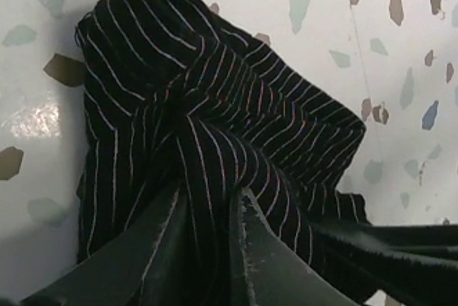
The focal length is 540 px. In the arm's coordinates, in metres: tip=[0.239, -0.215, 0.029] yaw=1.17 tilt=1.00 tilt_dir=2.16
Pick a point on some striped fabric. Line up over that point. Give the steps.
Striped fabric: pixel (194, 103)
Spot straight below the gripper: (157, 182)
Gap right in the picture ≈ 0.000 m
Gap up in the picture ≈ 0.025 m
Picture right, in the arm's axes = (cos(yaw), sin(yaw)) = (cos(1.17), sin(1.17)) = (0.390, 0.921)
Picture up, in the arm's axes = (-sin(yaw), cos(yaw)) = (-0.921, 0.390)
Move = gap right × picture right + gap up × picture up = 0.000 × (0.390, 0.921) + 0.025 × (-0.921, 0.390) = (-0.023, 0.010) m
New position = tip + move = (0.239, -0.215) + (-0.023, 0.010) = (0.216, -0.205) m
Length of the move = √((-0.023)² + 0.010²) = 0.025 m
Already lined up (within 0.02 m)? 0.025 ≥ 0.02, so no
